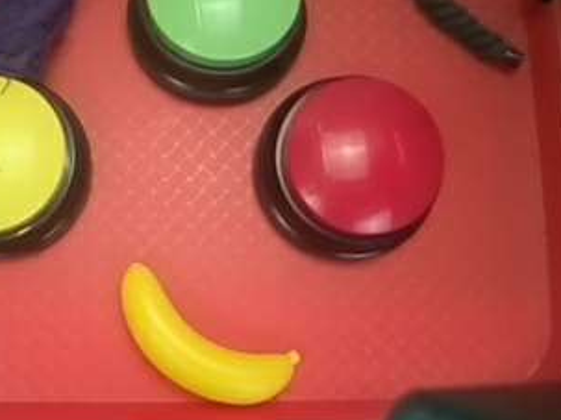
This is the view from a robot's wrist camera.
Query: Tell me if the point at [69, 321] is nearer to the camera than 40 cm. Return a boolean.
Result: True
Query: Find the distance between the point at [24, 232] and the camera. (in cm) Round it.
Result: The camera is 25 cm from the point at [24, 232].
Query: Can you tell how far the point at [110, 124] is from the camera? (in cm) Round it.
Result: Looks like 29 cm.
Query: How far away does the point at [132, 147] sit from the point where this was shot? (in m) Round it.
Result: About 0.29 m from the camera.
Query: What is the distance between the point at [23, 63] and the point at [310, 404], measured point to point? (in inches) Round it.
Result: 8 in
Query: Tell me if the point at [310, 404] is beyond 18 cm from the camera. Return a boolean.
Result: True
